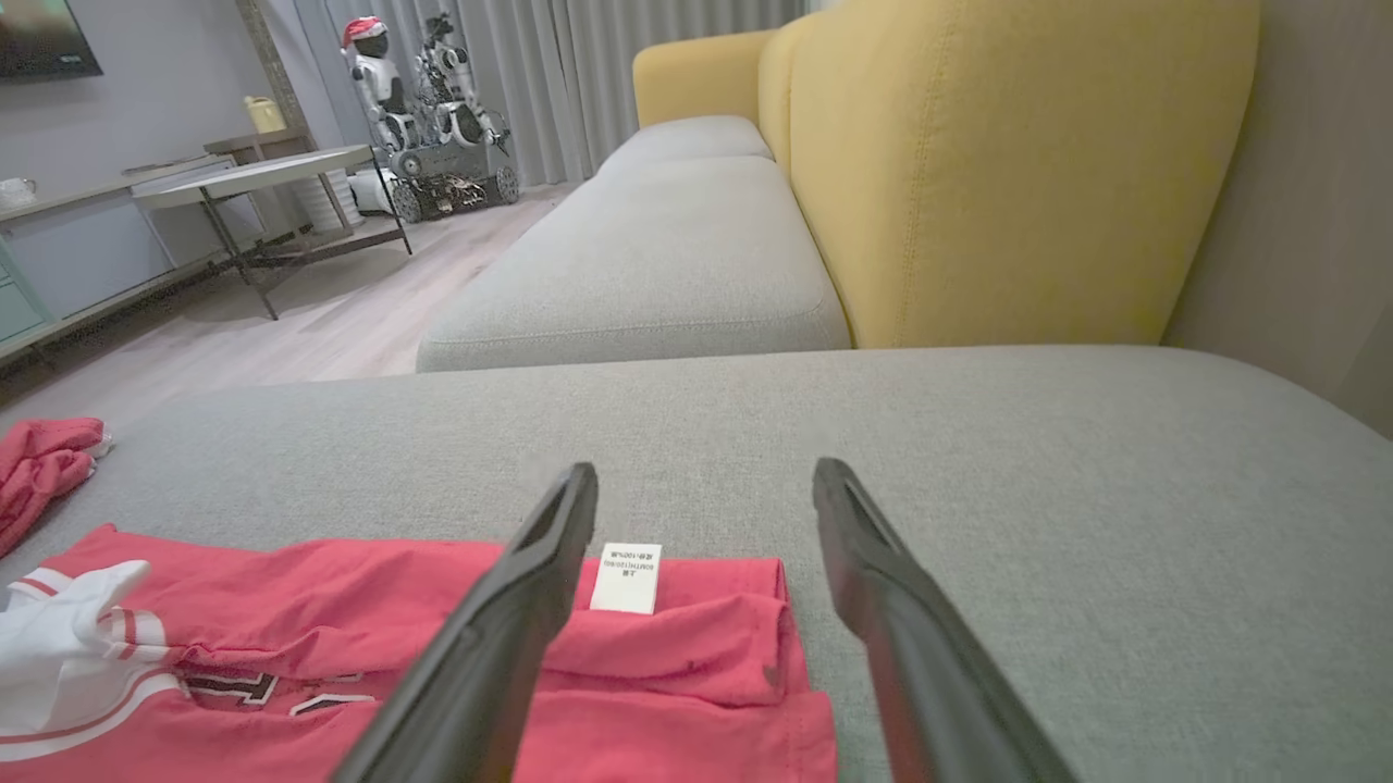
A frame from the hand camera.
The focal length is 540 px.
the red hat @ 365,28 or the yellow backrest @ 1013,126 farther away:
the red hat
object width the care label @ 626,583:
0.025 m
